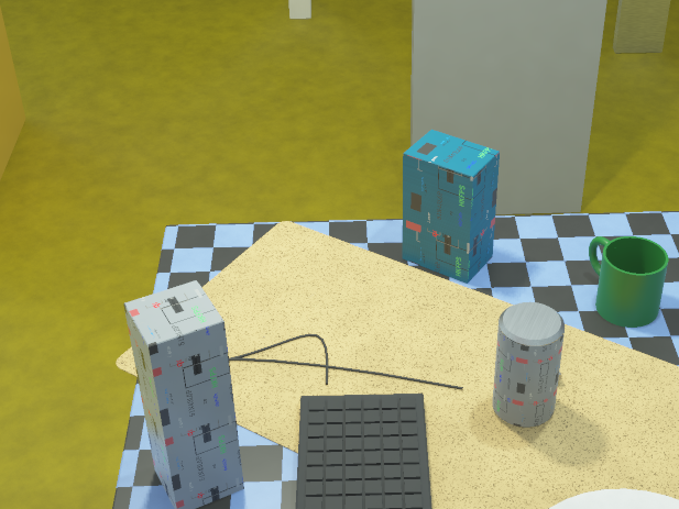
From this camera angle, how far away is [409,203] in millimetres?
1338

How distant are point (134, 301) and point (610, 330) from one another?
568 millimetres

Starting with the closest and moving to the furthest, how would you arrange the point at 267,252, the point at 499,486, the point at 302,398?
the point at 499,486 → the point at 302,398 → the point at 267,252

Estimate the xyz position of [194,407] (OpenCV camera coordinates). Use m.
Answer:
(-0.130, 0.138, 1.015)

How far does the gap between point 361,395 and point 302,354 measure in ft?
0.346

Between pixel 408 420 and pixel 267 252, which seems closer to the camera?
pixel 408 420

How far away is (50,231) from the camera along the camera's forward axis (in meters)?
2.664

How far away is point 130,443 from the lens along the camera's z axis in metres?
1.162

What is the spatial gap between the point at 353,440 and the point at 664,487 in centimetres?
31.1

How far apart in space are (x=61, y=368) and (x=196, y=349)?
1385 mm

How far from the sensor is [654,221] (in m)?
1.445

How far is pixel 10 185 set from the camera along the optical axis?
282.6 cm

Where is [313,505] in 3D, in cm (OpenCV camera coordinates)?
(-2.5, 23.8, 106.5)

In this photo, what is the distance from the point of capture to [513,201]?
2.642m

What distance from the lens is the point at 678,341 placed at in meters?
1.259

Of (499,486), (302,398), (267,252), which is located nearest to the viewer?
(499,486)

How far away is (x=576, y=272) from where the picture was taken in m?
1.366

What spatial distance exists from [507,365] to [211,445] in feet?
0.990

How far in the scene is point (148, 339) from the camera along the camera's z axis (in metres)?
0.959

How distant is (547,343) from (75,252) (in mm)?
1715

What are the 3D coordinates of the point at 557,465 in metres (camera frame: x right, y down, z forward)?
(0.219, 0.212, 1.116)
